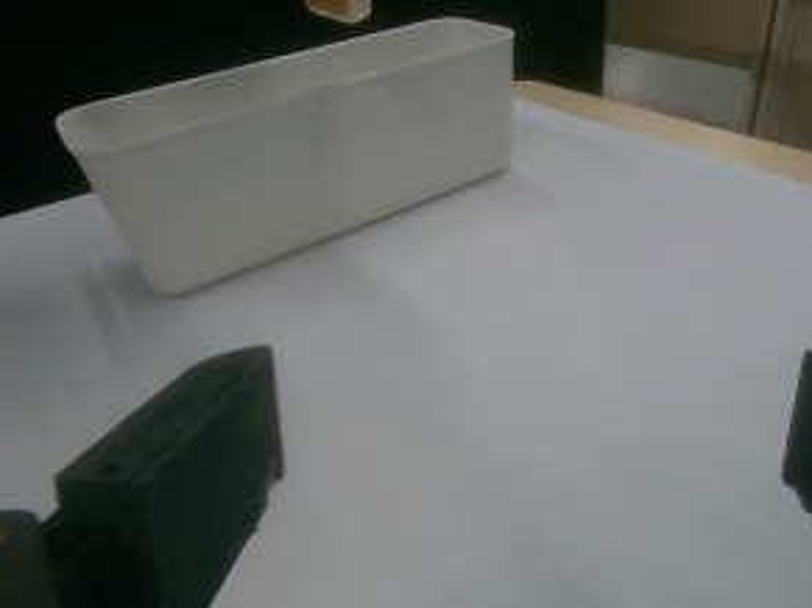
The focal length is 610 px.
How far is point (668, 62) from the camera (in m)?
2.62
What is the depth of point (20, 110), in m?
0.52
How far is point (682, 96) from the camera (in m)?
2.65
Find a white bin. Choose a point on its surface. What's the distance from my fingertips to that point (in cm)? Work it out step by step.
Where the fingertips would meet: pixel (524, 369), depth ≈ 11.2 cm
White bin: pixel (249, 160), depth ≈ 33.5 cm
Ahead = object depth − fingertip depth = 33.5 − 11.2 = 22.3 cm
Right of the fingertips ≈ -13.4 cm
Down from the fingertips ≈ -10.3 cm
Straight-line distance = √(ahead² + right² + down²) = √(22.3² + (-13.4)² + (-10.3)²) = 28.0 cm
